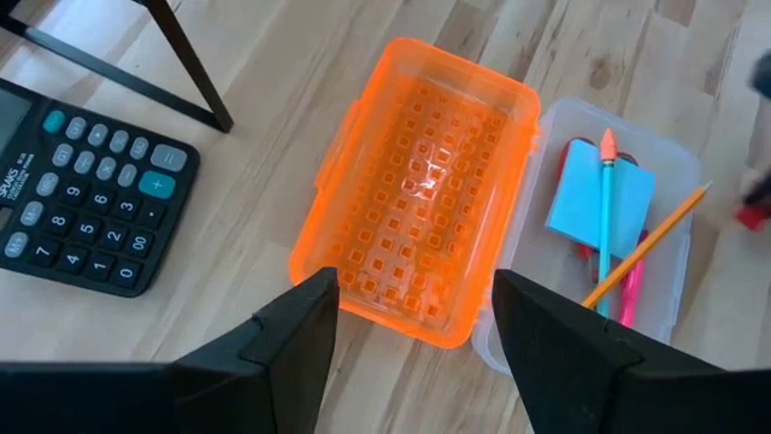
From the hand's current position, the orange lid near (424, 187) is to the right.
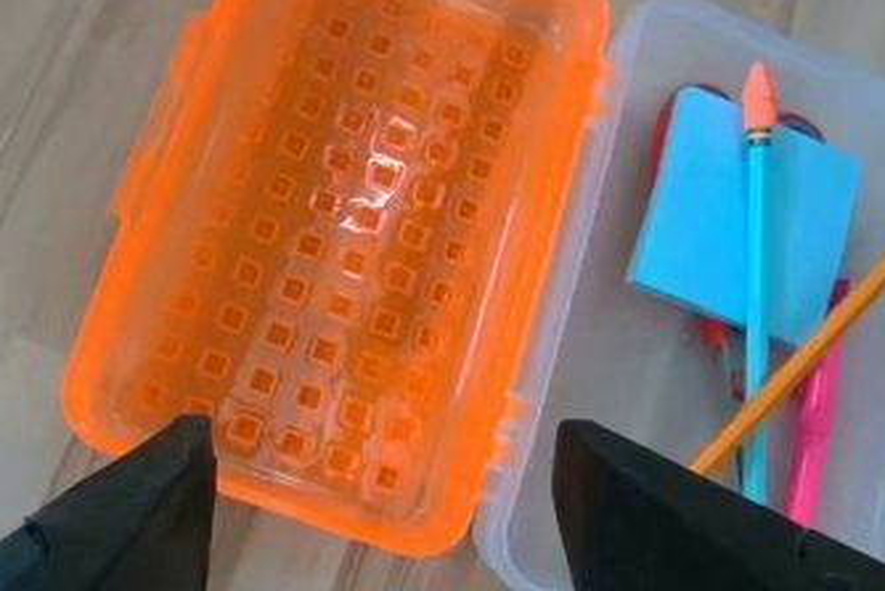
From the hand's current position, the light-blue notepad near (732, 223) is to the right.
